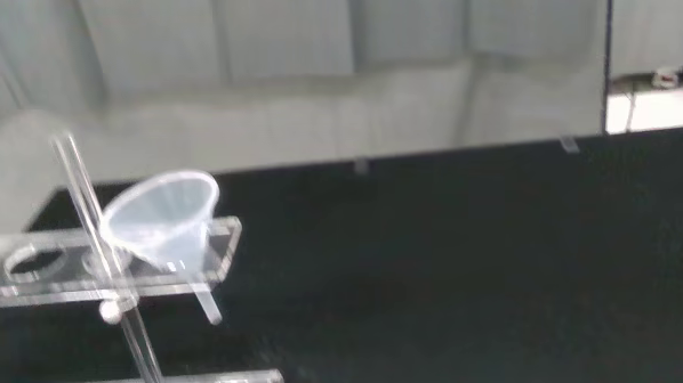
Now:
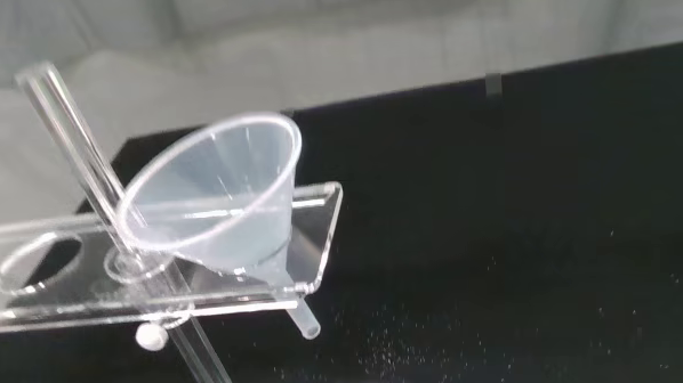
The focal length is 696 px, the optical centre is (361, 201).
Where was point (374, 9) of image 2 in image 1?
[273, 93]
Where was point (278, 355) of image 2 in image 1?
[183, 351]
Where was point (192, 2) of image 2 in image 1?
[116, 75]
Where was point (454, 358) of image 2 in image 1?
[312, 352]
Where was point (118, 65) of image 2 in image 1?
[41, 123]
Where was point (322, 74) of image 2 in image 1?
[226, 143]
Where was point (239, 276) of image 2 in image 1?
[172, 272]
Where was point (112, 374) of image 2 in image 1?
[48, 366]
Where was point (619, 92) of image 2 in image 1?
[448, 175]
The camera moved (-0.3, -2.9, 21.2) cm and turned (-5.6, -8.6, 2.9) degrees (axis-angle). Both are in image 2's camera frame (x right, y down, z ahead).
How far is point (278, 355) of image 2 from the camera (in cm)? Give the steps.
In image 1: (183, 351)
Lens distortion: small
With the camera's turn undone = (183, 351) rotated by (5.6, 8.6, -2.9) degrees = (299, 284)
Shift in y = 284 - 355 = -71 px
Pixels from centre = 284 - 201 = 83 px
Depth = (focal length · move down - pixels from centre · move ahead) / shift = (696 · (-2.9) - 83 · 21.2) / (-71) = (-2018.4 - 1759.6) / (-71) = -3778 / (-71) = 53.2 cm
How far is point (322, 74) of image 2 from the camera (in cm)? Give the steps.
In image 1: (226, 143)
Lens distortion: small
With the camera's turn undone = (226, 143) rotated by (5.6, 8.6, -2.9) degrees = (327, 80)
Shift in y = 80 - 74 = 6 px, too small to triangulate
Depth by eye ≈ 119.8 cm
